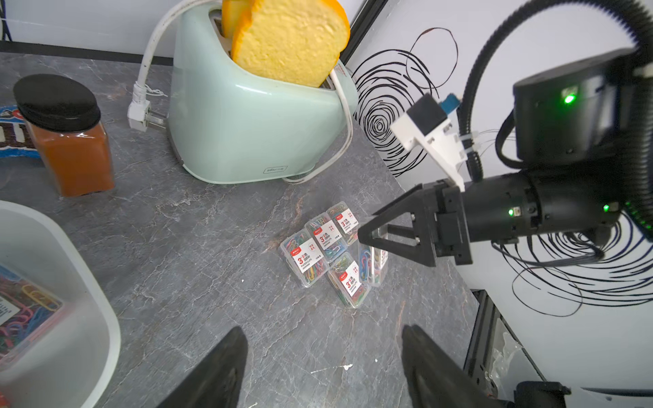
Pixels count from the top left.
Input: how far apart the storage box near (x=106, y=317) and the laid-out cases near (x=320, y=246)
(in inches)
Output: 9.6 in
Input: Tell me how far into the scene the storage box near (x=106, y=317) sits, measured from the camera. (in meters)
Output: 0.163 m
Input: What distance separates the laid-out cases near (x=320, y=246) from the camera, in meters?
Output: 0.353 m
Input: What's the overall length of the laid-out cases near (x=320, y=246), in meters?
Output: 0.072 m
